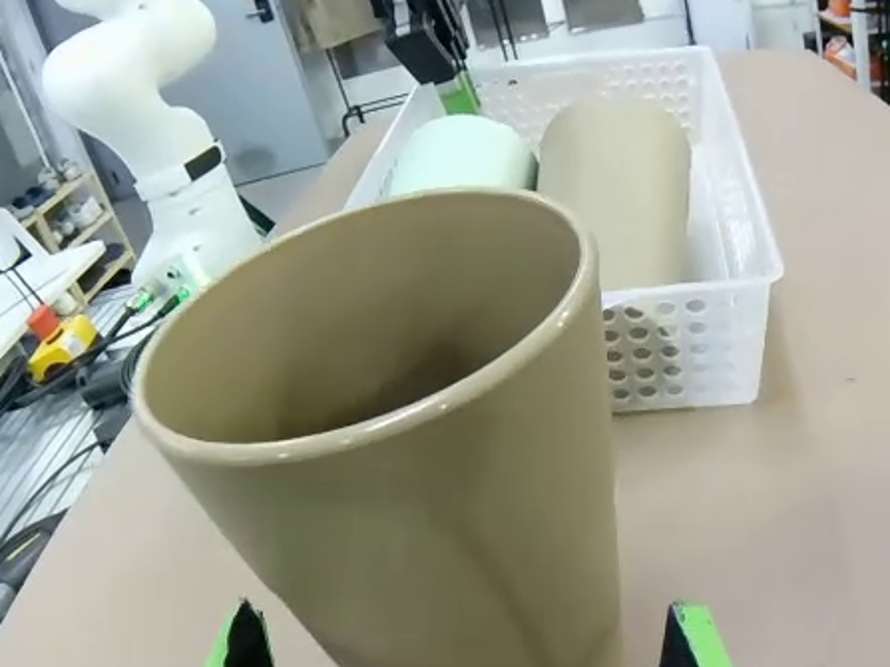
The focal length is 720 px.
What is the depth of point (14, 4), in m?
3.284
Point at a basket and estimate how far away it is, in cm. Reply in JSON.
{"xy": [681, 343], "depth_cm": 28.1}
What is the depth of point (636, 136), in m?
0.342
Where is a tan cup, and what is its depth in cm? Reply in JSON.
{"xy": [429, 532], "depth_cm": 10.6}
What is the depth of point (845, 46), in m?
2.492
